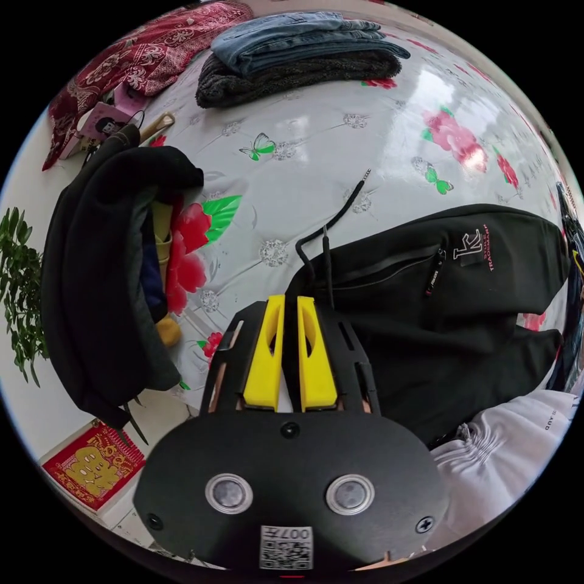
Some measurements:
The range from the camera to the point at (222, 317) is two hundred ninety-three millimetres.
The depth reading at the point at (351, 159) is two hundred sixteen millimetres.
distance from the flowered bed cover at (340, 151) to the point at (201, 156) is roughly two hundred eighty-two millimetres
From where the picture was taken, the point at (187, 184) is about two hundred twenty-eight millimetres away.
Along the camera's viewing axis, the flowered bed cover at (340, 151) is two hundred seventeen millimetres out.
